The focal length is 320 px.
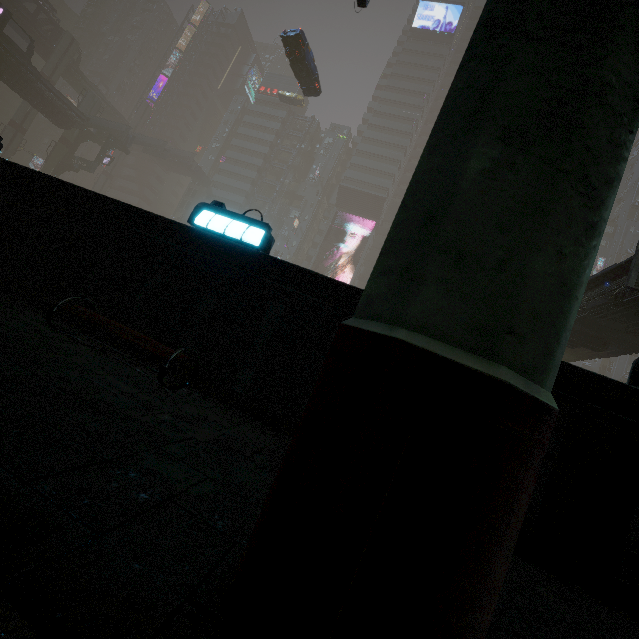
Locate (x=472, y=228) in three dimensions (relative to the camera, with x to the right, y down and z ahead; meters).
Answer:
(0.55, -0.33, 1.15)

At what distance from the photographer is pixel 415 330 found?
111 cm

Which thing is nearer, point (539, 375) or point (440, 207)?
point (539, 375)

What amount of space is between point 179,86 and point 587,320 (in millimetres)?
91999

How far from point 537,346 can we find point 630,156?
3643 inches

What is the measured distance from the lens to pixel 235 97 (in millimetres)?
73000

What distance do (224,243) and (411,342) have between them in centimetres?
399

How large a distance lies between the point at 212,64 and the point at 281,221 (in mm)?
46256

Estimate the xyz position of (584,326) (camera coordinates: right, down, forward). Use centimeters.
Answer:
(1372, 39, 1653)

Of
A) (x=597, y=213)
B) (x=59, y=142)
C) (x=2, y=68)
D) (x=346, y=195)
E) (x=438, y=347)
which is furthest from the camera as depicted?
(x=346, y=195)

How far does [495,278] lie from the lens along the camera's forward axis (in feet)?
3.60

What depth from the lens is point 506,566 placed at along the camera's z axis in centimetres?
103

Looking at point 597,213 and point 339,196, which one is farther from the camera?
point 339,196

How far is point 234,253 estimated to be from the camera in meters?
4.45

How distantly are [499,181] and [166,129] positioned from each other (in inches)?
3693

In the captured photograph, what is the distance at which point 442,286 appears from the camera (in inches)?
44.3

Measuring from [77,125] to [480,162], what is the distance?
195ft

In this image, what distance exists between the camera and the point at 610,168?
3.97 feet

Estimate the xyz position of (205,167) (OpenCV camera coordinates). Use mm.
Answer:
(-25181, -33538, 70375)

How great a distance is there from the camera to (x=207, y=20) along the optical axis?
77438 millimetres

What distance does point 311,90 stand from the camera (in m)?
24.5

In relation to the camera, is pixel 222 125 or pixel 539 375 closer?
pixel 539 375

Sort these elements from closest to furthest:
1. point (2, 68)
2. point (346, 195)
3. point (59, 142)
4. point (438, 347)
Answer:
point (438, 347)
point (2, 68)
point (59, 142)
point (346, 195)
